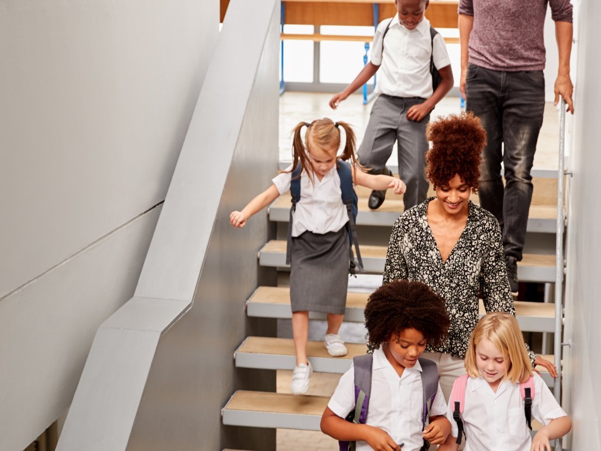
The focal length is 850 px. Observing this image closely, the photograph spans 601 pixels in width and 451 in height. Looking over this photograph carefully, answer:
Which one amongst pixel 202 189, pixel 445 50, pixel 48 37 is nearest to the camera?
pixel 48 37

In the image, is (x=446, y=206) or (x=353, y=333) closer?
(x=446, y=206)

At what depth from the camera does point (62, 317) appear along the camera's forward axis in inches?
130

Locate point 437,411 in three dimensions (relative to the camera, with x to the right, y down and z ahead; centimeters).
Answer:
(53, 71, 327)

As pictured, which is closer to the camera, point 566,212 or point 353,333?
point 566,212

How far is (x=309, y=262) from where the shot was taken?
168 inches

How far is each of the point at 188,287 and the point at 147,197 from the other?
2.07 ft

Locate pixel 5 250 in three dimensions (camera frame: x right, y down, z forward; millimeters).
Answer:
(-965, 80, 2822)

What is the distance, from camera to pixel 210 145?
4188mm

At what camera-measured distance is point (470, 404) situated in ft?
10.2

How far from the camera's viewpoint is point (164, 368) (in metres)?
3.47

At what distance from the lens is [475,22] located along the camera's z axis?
428 cm

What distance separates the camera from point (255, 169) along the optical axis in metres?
4.76

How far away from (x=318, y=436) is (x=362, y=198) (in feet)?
16.6

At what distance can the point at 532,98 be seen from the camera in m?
4.17

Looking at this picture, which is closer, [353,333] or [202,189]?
[202,189]

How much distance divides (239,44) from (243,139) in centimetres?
57

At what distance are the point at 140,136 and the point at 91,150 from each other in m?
0.54

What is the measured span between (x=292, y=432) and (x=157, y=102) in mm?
6513

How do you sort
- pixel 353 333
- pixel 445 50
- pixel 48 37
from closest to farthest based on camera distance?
1. pixel 48 37
2. pixel 445 50
3. pixel 353 333

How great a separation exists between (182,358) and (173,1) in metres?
1.90

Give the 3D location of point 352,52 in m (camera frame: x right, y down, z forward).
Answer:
(0.83, -2.74, 13.50)

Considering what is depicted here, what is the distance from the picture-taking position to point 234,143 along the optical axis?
13.8ft
